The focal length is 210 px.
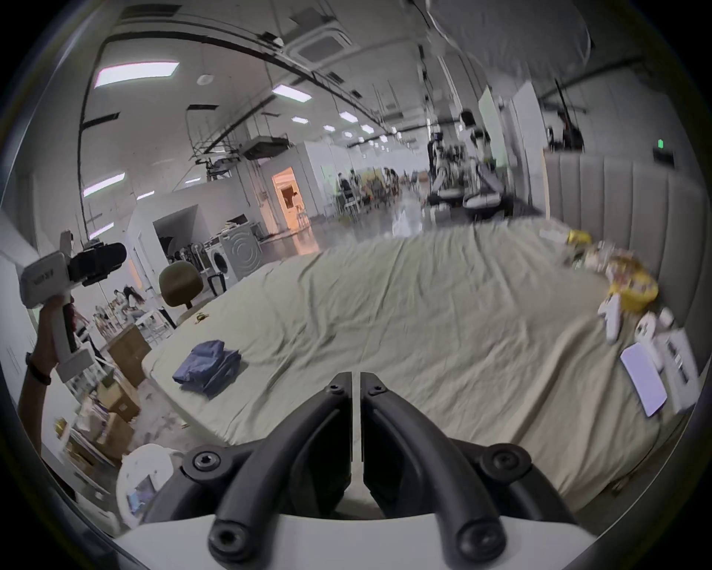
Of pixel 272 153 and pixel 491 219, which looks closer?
pixel 491 219

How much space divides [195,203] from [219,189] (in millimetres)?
1169

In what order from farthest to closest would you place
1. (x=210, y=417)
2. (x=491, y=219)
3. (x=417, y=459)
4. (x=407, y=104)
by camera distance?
(x=407, y=104), (x=491, y=219), (x=210, y=417), (x=417, y=459)

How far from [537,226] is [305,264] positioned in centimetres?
123.5

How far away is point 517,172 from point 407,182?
4.022 metres

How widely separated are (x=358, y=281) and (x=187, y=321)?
3.293 feet

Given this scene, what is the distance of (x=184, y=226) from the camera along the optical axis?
5.441 m

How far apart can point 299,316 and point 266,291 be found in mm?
408

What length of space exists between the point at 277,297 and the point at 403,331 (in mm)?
586

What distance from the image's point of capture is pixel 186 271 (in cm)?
144.4

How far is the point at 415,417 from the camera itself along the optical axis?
65mm

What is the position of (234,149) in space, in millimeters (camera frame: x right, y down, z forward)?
(-4409, -4883, 5726)

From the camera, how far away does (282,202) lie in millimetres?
7288

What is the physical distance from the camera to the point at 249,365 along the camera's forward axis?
489 mm

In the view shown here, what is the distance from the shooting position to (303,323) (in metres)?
0.607

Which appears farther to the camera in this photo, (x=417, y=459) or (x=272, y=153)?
(x=272, y=153)

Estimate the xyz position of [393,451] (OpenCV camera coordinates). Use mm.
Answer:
(13, 60, 61)

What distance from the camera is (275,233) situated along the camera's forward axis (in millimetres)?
7391

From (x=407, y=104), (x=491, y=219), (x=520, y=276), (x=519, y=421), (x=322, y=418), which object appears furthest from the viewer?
(x=407, y=104)

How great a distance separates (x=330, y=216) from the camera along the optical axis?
707.3 centimetres

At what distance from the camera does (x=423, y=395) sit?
31.0 centimetres

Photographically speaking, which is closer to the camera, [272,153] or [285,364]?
[285,364]

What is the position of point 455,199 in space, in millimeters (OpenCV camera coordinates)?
(1817, -1575, 3396)
